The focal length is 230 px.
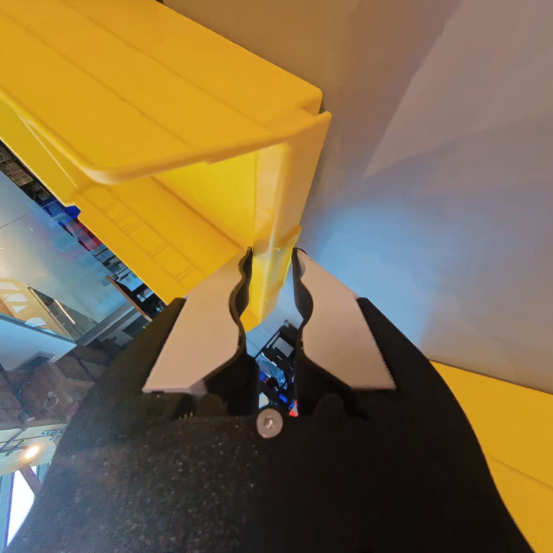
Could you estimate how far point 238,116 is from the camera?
0.08 metres

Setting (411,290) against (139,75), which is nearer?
(139,75)

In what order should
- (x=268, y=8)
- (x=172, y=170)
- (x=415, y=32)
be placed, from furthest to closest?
(x=172, y=170) → (x=268, y=8) → (x=415, y=32)

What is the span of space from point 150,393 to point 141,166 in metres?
0.06

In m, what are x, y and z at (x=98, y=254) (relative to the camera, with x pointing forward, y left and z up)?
(4.252, 3.254, 0.399)

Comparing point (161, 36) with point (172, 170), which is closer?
point (161, 36)

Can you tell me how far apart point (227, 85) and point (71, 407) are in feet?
20.36

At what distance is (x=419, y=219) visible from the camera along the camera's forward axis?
0.382ft

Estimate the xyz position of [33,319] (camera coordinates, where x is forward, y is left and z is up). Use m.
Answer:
(3.977, 4.170, -0.743)

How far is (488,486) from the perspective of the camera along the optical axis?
46 mm

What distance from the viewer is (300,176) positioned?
0.340 feet

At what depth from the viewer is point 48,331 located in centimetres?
429.6

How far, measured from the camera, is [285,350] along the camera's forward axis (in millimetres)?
2695

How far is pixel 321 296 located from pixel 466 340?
0.392 ft

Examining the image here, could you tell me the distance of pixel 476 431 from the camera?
0.426ft

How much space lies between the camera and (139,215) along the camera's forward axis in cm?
26.5

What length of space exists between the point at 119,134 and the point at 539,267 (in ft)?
0.53

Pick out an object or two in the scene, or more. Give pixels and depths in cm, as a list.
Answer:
- yellow plastic bin (149, 104): 7.3 cm
